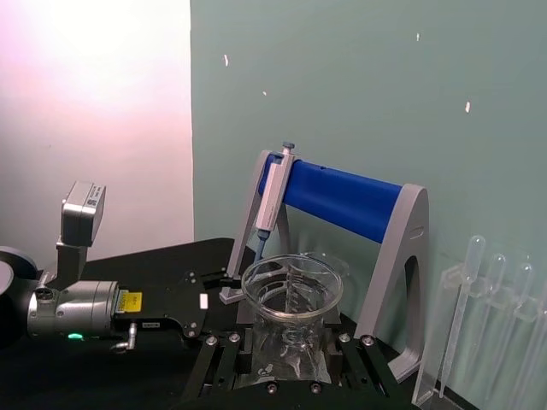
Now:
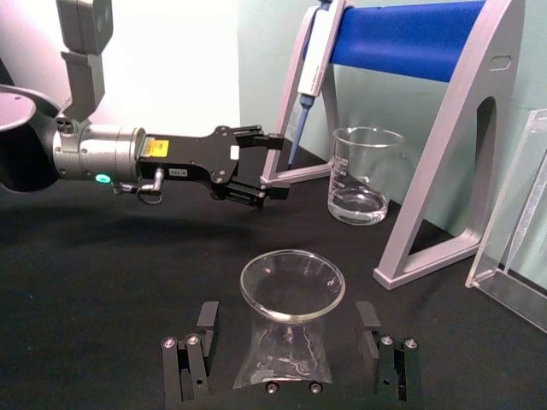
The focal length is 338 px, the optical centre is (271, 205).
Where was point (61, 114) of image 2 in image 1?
[42, 285]
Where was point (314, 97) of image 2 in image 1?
[269, 231]
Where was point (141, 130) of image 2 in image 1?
[116, 285]
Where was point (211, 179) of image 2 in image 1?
[183, 333]
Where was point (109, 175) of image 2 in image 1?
[82, 333]
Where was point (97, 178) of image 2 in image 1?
[70, 336]
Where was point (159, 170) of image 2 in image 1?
[133, 325]
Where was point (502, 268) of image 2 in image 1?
[438, 387]
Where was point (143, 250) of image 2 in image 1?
[105, 395]
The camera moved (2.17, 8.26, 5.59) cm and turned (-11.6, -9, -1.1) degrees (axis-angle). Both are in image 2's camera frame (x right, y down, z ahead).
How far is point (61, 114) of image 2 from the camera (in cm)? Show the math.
Same point in image 1: (42, 285)
Lens distortion: small
Without the rotation = (42, 285) rotated by (11.6, 9, 1.1) degrees = (116, 208)
Parallax in y = 208 - 114 = 94 px
Pixels from centre = 208 - 205 = 3 px
Depth = (focal length × move down - pixels from centre × move ahead) / parallax = (338 × 8.26 - 3 × 5.59) / 94 = (2791.88 - 16.77) / 94 = 2775.11 / 94 = 29.5 cm
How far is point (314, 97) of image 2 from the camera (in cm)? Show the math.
Same point in image 1: (269, 231)
Lens distortion: small
Without the rotation = (269, 231) rotated by (11.6, 9, 1.1) degrees = (323, 163)
Parallax in y = 163 - 97 = 66 px
Pixels from centre = 163 - 205 = -42 px
Depth = (focal length × move down - pixels from centre × move ahead) / parallax = (338 × 8.26 - (-42) × 5.59) / 66 = (2791.88 - (-234.78)) / 66 = 3026.66 / 66 = 45.9 cm
